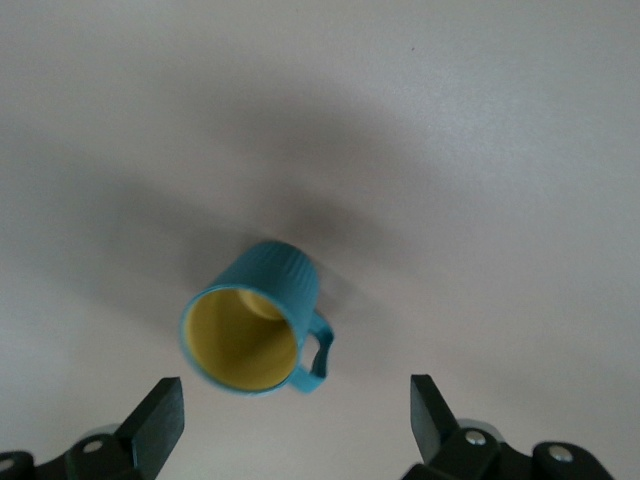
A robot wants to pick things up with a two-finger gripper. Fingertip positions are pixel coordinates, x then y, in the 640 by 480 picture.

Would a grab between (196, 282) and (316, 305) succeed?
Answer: Yes

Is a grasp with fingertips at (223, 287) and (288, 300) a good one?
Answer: No

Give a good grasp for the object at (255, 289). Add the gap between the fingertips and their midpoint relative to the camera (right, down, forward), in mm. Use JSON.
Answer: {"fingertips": [[196, 284], [315, 308]], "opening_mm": 90, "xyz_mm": [-49, 40, 280]}

